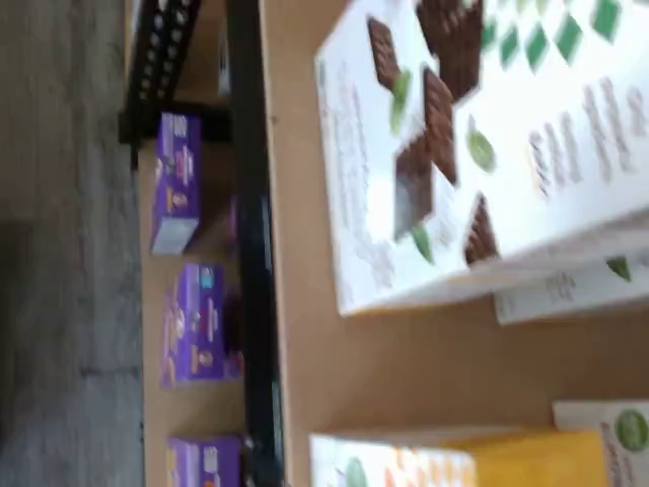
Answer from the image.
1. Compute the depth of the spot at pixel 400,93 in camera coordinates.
The camera is 9.5 in from the spot at pixel 400,93.
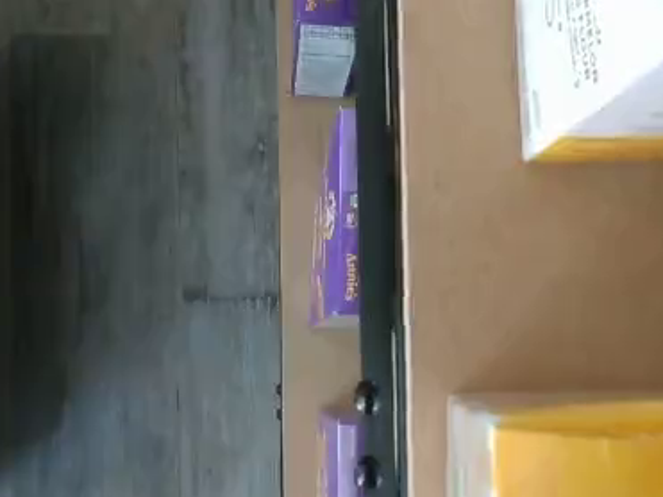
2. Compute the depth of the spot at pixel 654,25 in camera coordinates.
The camera is 6.9 in from the spot at pixel 654,25.
